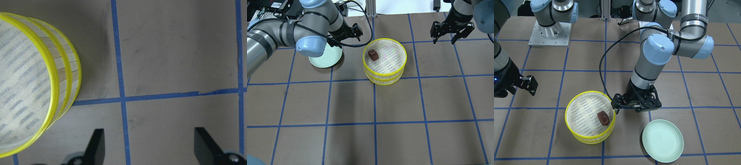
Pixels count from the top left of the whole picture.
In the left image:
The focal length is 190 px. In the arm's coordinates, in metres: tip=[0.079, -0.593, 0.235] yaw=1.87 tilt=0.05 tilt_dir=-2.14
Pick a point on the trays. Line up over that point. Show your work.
Trays: at (26, 85)
Going straight down, the gripper lands at: (144, 87)
Offset right in the picture ≈ -0.185 m
Offset up in the picture ≈ 0.020 m
Picture right, in the arm's axes = (cos(yaw), sin(yaw)) = (cos(1.87), sin(1.87)) = (-0.295, 0.956)
Picture up, in the arm's axes = (-sin(yaw), cos(yaw)) = (-0.956, -0.295)
Move = offset right × picture right + offset up × picture up = -0.185 × (-0.295, 0.956) + 0.020 × (-0.956, -0.295) = (0.035, -0.183) m
Goal = tip + move = (0.079, -0.593) + (0.035, -0.183) = (0.114, -0.776) m
Length of the move = √(0.035² + (-0.183)²) = 0.186 m
Lined up before moving (within 0.02 m)? 0.186 ≥ 0.02, so no
